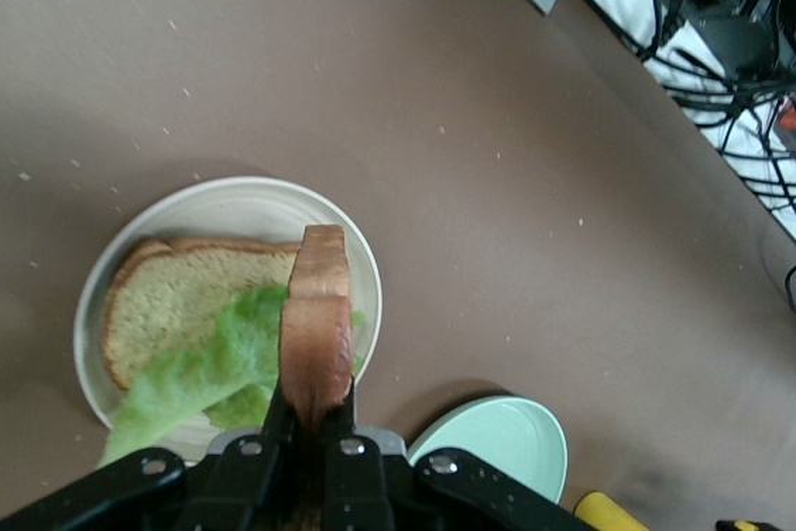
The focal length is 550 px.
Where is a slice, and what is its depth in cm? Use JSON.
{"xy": [170, 287], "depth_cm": 33.7}
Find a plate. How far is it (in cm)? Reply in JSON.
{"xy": [511, 432], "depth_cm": 51.4}
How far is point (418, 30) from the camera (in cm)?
39.7
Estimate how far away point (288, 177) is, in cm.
38.0
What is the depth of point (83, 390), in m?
0.326
